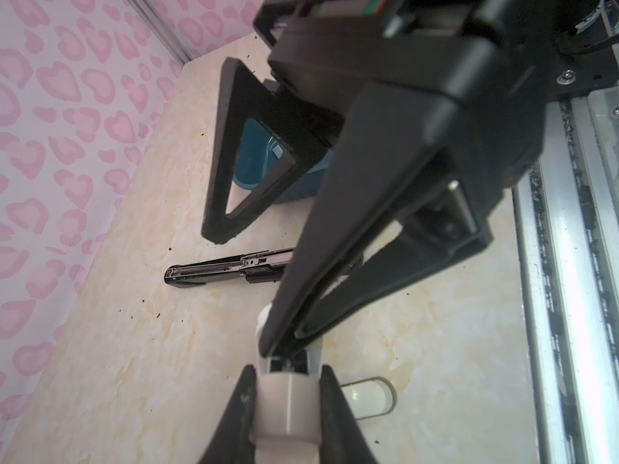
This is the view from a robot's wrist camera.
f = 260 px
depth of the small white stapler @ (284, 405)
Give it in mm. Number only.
74
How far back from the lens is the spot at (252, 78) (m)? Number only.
0.110
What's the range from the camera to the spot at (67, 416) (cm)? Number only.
37.8
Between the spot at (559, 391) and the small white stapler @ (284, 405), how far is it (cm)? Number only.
23.7
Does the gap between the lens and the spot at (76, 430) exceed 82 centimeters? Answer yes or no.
no
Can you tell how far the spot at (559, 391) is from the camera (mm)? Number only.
206
